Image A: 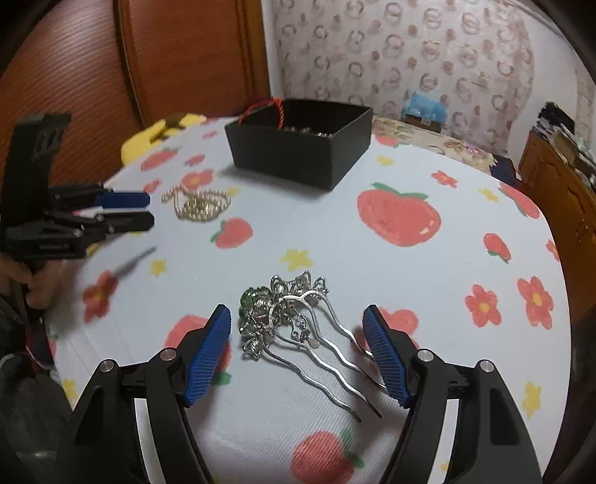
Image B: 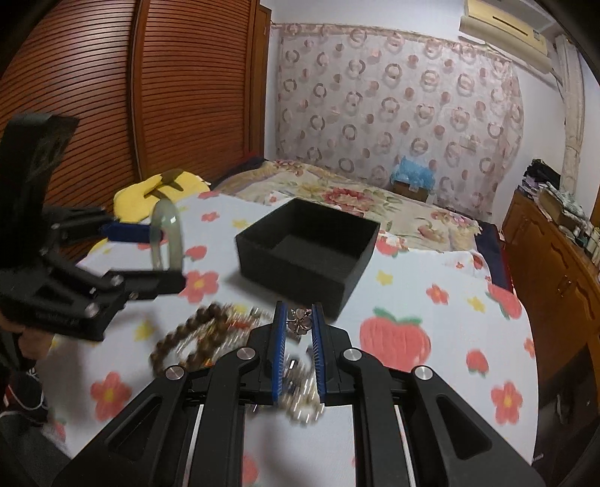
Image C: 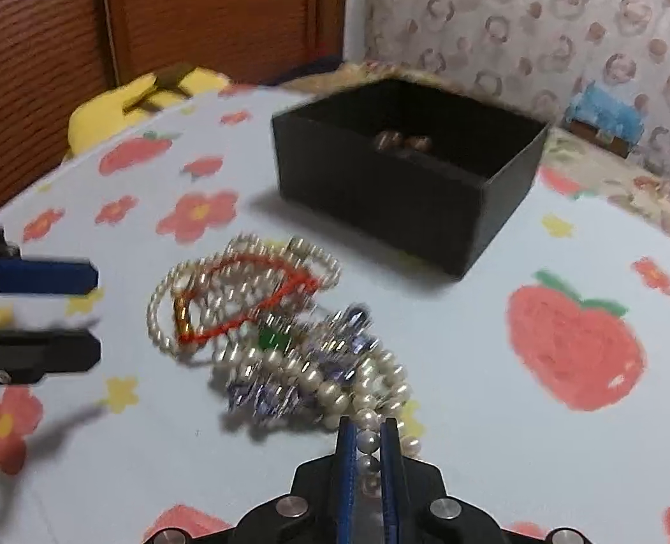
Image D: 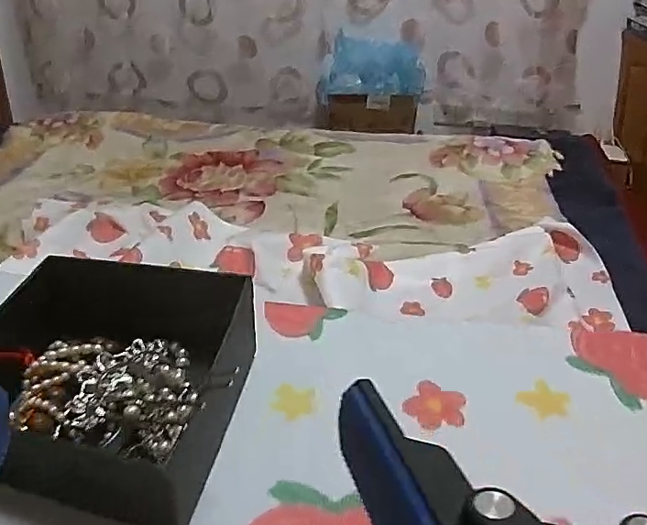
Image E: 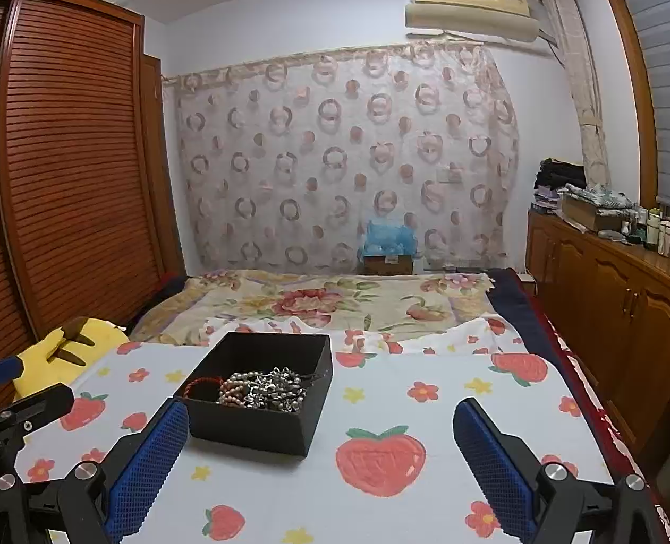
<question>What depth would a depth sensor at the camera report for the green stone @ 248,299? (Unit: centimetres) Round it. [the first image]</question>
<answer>13 centimeters</answer>
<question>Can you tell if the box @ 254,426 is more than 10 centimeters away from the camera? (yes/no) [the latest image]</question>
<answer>yes</answer>
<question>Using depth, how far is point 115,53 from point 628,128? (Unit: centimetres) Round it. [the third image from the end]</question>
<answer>195 centimeters</answer>
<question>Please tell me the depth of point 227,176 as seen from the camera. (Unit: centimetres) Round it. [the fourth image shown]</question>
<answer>119 centimeters</answer>
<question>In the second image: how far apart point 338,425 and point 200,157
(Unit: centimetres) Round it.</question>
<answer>118 centimeters</answer>
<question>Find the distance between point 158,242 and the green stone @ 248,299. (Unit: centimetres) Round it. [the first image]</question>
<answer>12 centimeters</answer>
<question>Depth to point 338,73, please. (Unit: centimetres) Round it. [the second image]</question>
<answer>156 centimeters</answer>
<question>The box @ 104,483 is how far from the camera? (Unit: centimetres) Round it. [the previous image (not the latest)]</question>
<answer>21 centimeters</answer>
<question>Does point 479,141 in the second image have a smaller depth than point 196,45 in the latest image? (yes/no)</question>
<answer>yes</answer>
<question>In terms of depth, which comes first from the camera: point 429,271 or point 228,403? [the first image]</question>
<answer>point 228,403</answer>
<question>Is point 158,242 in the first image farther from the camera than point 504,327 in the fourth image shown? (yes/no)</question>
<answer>no</answer>
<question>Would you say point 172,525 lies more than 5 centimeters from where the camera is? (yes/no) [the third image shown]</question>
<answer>yes</answer>
